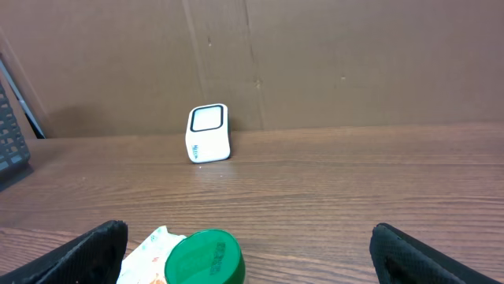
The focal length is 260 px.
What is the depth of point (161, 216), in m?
0.404
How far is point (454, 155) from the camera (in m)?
0.431
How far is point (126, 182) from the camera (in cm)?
52.2
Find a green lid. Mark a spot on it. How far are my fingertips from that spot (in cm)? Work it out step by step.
Where the fingertips would meet: at (249, 234), depth ≈ 9.5 cm
Green lid: at (205, 259), depth ≈ 21.4 cm
Forward = object depth - fingertip depth = 21.4 - 9.5 = 11.9 cm
Right of the fingertips ≈ -3.7 cm
Down from the fingertips ≈ 6.4 cm
Distance = sqrt(forward^2 + right^2 + down^2) = sqrt(11.9^2 + (-3.7)^2 + 6.4^2) = 14.0 cm
